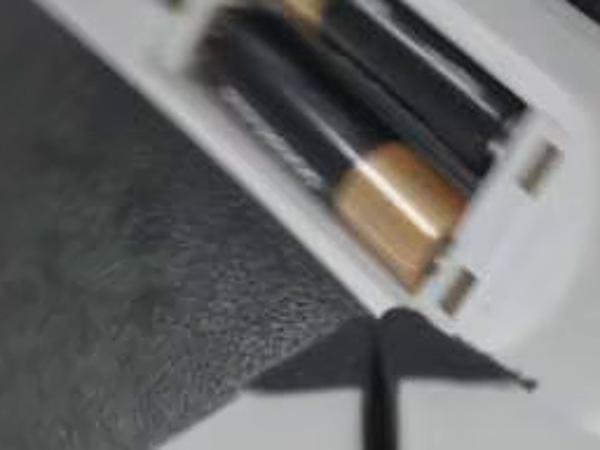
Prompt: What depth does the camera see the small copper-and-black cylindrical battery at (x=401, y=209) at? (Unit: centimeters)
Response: 19.5 centimeters

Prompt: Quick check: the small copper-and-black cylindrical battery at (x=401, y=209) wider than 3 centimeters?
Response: nope

